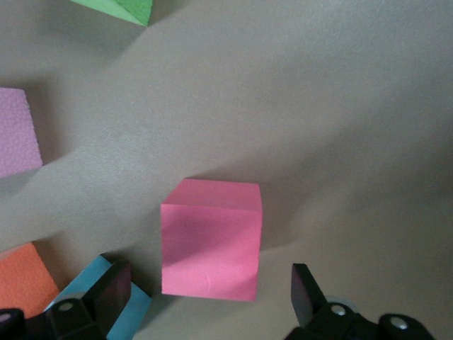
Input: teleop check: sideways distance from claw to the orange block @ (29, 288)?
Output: Left 15.6 cm
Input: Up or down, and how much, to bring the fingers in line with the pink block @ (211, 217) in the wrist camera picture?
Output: Up 3.7 cm
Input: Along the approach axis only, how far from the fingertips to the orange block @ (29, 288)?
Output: 6.0 cm
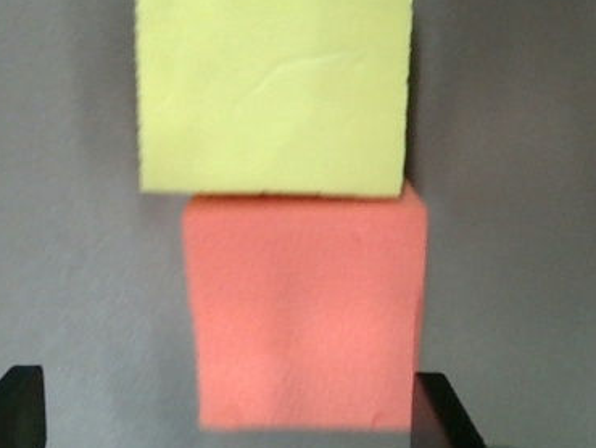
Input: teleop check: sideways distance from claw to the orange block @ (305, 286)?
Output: Right 1.9 cm
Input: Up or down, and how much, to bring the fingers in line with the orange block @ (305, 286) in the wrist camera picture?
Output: Up 3.3 cm
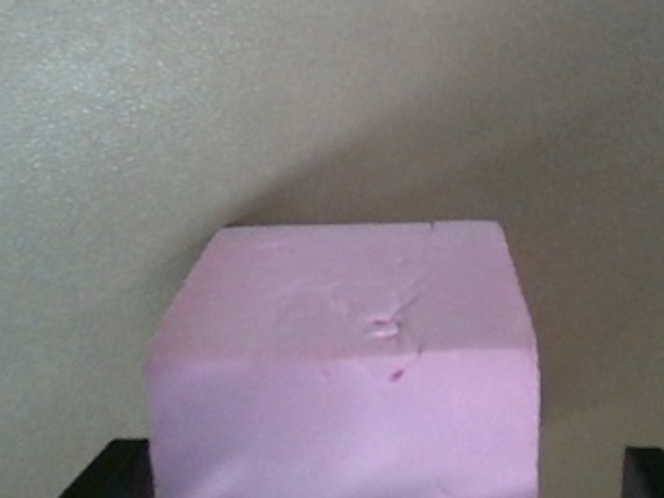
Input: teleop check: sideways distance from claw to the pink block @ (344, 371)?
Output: Left 0.5 cm
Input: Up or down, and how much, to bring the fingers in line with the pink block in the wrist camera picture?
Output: Up 3.6 cm
